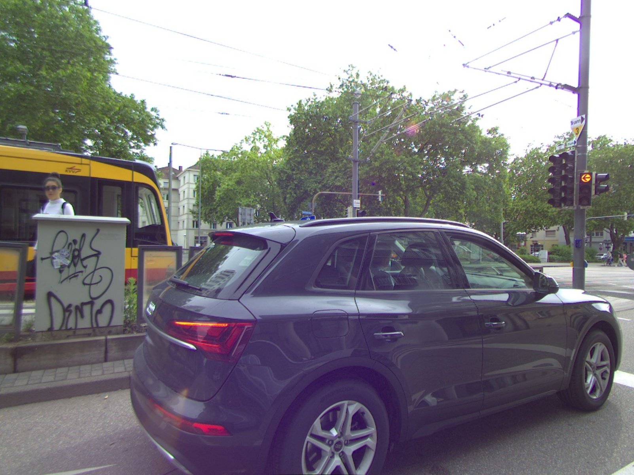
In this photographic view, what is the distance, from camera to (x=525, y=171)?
74248 mm

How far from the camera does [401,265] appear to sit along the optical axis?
3121 millimetres

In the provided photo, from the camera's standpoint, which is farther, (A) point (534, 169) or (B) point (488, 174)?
(A) point (534, 169)

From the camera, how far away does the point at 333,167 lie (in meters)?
52.5

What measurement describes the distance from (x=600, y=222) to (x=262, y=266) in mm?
82559

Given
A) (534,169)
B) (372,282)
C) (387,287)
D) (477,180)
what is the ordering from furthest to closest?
(534,169) > (477,180) > (372,282) > (387,287)

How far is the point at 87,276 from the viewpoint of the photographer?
13.6 ft

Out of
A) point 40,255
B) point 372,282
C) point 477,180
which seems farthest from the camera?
point 477,180

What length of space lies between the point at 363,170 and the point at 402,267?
35153 millimetres

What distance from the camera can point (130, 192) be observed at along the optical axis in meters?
9.84

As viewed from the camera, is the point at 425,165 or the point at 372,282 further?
the point at 425,165

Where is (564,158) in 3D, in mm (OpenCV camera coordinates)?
(6222, -1924, 9787)

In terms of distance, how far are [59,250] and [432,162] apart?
39366 millimetres

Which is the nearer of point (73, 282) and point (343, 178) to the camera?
point (73, 282)

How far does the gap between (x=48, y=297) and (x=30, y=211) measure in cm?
83

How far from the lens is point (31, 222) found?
382 cm

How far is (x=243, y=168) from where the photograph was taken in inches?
2351

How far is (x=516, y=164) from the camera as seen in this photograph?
247 ft

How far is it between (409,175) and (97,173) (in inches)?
1174

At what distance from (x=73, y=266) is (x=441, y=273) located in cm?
366

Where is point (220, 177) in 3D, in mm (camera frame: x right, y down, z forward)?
(-14575, -8684, 59430)

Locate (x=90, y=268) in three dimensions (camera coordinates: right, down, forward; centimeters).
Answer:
(-240, 32, 415)

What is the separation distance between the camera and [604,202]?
198ft
